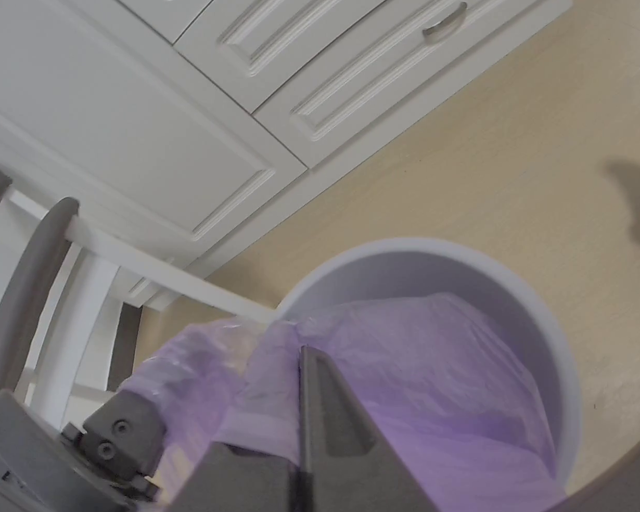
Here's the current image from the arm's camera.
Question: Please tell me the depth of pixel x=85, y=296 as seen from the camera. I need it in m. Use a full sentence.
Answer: The camera sees pixel x=85, y=296 at a depth of 0.221m.

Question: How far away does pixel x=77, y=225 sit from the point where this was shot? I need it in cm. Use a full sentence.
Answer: Relative to the camera, pixel x=77, y=225 sits at a depth of 21.0cm.

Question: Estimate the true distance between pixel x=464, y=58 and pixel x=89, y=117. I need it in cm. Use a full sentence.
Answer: Pixel x=464, y=58 and pixel x=89, y=117 are 75.5cm apart.

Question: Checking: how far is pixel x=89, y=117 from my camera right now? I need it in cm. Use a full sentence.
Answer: From the viewpoint of this photo, pixel x=89, y=117 is 34.8cm away.

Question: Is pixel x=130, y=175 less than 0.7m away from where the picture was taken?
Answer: Yep.

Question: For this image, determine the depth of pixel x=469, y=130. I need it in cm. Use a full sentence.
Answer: Pixel x=469, y=130 is at a depth of 44.8cm.

